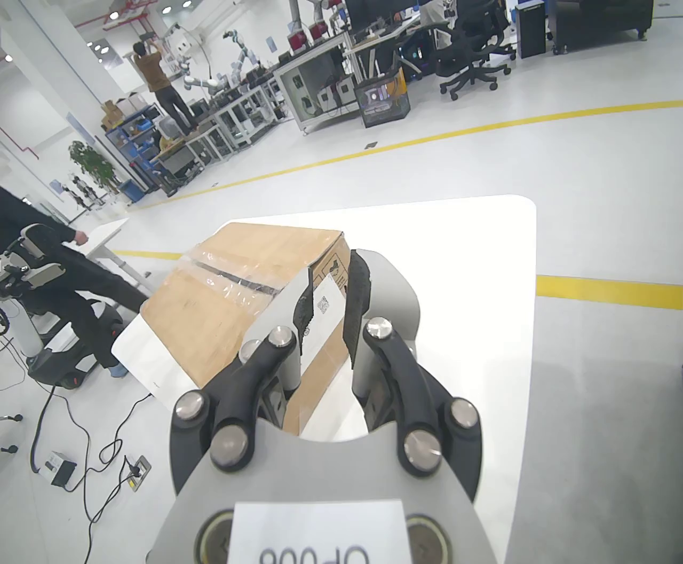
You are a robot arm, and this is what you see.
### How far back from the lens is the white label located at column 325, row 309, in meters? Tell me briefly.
0.33 meters from the camera.

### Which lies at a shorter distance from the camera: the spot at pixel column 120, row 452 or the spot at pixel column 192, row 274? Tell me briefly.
Going with the spot at pixel column 192, row 274.

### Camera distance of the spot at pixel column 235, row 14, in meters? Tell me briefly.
About 4.54 meters.

